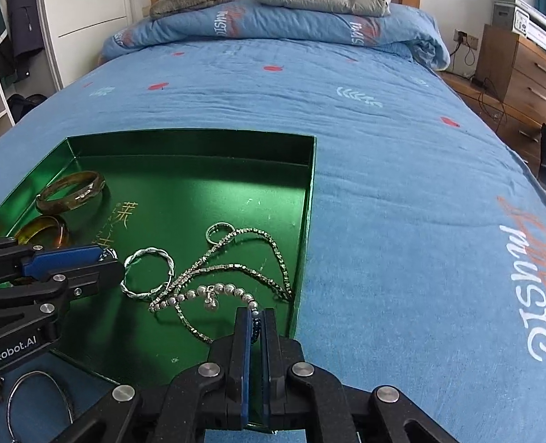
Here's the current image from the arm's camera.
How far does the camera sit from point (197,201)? The camera is 8.5 inches from point (197,201).
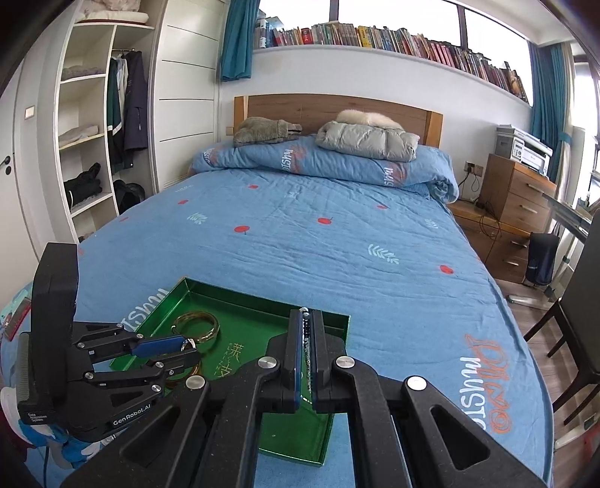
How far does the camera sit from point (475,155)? The camera is 49.8 inches from point (475,155).
